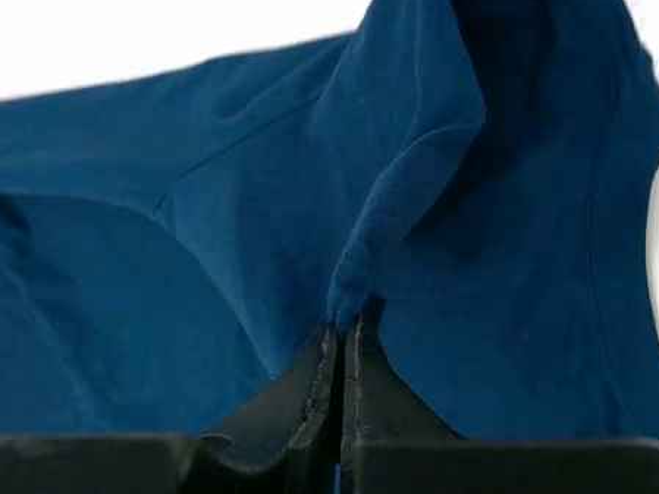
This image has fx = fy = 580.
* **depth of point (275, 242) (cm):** 29.7
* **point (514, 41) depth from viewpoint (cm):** 25.5
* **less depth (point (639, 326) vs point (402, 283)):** point (639, 326)
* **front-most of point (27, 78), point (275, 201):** point (275, 201)
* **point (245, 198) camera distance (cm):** 30.7
